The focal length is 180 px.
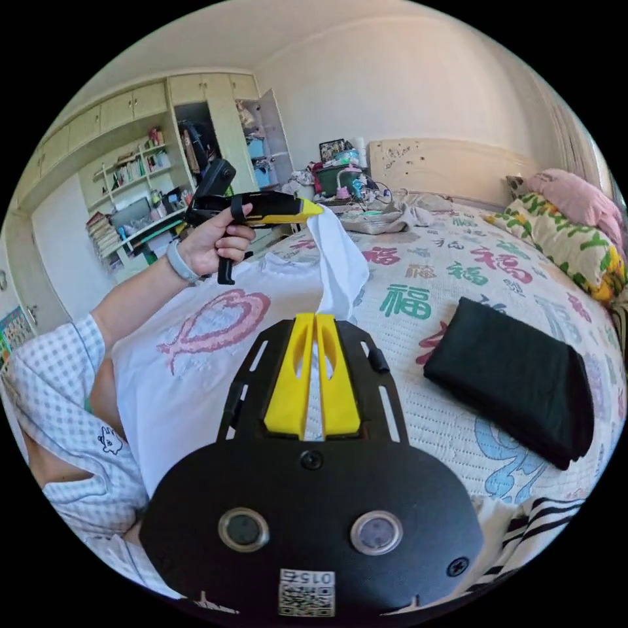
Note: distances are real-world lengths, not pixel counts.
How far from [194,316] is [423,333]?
48.0cm

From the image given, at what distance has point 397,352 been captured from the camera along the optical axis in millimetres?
226

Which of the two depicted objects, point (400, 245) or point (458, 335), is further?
point (400, 245)

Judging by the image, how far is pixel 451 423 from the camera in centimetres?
14.2

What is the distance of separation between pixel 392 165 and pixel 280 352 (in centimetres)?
189.4

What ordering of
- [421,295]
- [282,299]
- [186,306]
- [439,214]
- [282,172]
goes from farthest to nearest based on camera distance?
[282,172], [439,214], [186,306], [282,299], [421,295]

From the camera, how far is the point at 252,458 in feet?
0.14

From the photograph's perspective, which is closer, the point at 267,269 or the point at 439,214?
the point at 267,269

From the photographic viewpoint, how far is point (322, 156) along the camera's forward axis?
1.52m

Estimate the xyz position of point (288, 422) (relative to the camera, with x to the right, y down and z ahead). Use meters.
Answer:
(-0.010, 0.037, 0.060)

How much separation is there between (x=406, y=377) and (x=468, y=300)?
17.4 cm

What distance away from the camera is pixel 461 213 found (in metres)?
0.75

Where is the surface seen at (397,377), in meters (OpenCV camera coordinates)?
(0.098, 0.068, 0.201)

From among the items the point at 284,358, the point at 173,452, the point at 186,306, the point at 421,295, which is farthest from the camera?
the point at 186,306

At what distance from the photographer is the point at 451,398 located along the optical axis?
16.2 centimetres

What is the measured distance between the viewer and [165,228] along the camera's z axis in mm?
1326

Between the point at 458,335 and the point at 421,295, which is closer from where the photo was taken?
the point at 458,335

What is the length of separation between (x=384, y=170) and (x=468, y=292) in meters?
1.66

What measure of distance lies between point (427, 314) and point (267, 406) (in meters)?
0.28

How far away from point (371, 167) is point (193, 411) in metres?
2.01

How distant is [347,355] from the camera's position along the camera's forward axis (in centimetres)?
8.6

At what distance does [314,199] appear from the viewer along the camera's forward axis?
1.59m

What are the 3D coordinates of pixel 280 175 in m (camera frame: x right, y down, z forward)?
(-0.447, -1.885, 1.960)
